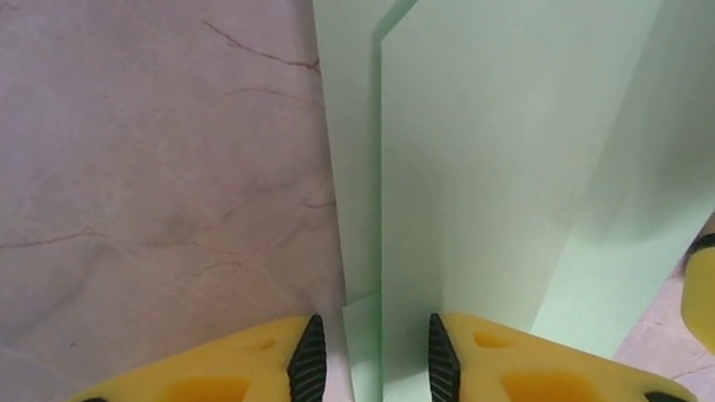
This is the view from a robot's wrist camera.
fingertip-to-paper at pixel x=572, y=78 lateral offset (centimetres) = right by 3.7
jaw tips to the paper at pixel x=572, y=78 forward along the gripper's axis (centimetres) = 2.5
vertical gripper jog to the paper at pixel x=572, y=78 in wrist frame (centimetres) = up by 3.9
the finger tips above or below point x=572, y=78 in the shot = below
